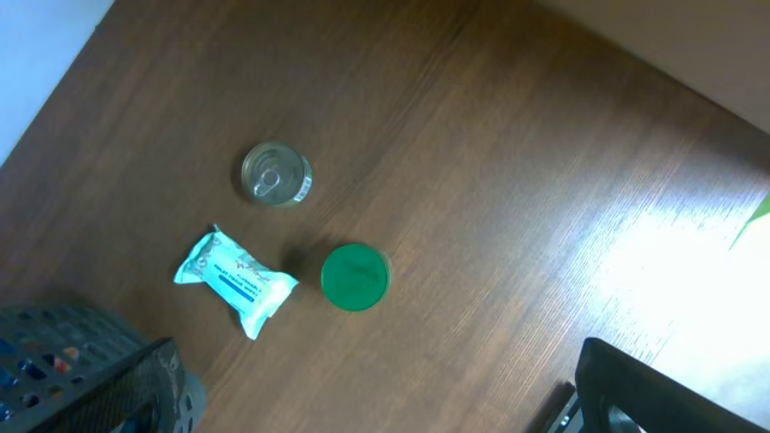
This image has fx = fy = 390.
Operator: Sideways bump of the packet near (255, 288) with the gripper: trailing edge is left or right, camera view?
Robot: right
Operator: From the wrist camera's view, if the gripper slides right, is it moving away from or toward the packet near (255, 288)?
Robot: away from
